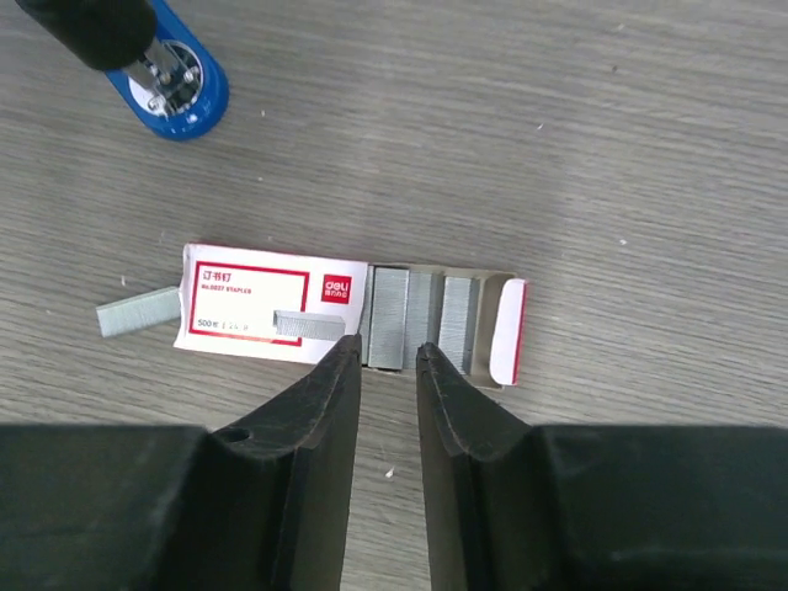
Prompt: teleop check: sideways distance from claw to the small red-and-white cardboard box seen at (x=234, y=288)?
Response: left: 5.5 centimeters

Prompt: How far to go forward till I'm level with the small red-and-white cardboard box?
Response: 3.1 centimeters

